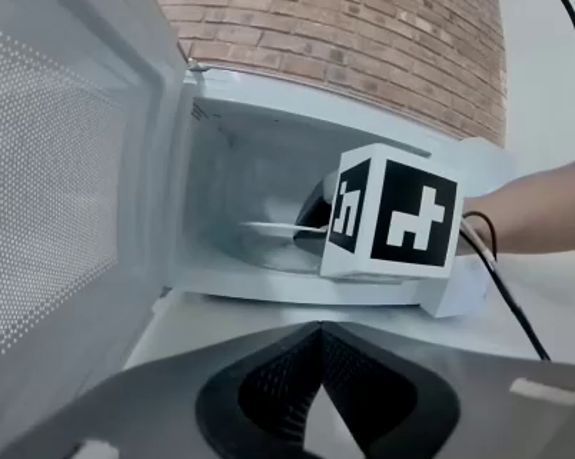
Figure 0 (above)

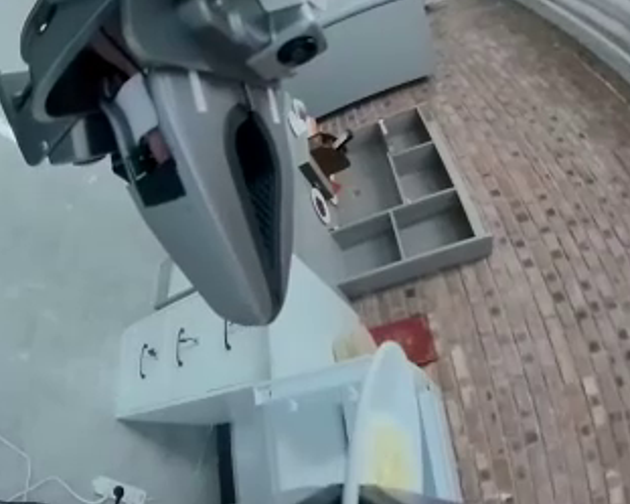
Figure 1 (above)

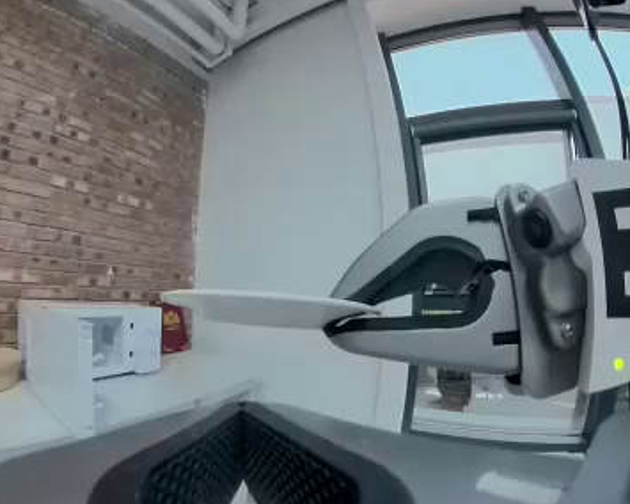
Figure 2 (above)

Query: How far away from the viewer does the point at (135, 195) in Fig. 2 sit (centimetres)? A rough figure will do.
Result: The camera is 109 cm from the point at (135, 195) in Fig. 2.
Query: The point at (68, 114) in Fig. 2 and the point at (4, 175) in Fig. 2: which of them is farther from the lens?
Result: Looks like the point at (68, 114) in Fig. 2.
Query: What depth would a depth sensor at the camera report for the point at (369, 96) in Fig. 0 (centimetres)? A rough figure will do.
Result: Close to 49 cm.
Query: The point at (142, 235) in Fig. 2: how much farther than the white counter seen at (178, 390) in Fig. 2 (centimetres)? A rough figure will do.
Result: 43 cm.
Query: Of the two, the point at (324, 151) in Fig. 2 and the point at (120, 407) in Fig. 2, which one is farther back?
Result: The farther one is the point at (324, 151) in Fig. 2.
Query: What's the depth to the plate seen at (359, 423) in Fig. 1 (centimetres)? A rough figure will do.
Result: Looks like 9 cm.
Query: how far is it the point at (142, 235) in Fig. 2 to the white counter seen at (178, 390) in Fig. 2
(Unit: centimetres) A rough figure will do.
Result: Approximately 80 cm.
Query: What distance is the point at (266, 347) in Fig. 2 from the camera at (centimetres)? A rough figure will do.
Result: That's 112 cm.
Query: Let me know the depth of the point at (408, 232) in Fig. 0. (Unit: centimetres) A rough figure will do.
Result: Depth: 10 cm.
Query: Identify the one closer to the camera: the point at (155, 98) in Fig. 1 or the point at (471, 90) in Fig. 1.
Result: That would be the point at (155, 98) in Fig. 1.
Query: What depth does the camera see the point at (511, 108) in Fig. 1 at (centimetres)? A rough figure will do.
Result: Looks like 139 cm.
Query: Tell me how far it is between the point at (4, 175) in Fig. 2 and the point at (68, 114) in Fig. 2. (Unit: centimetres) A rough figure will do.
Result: Roughly 39 cm.
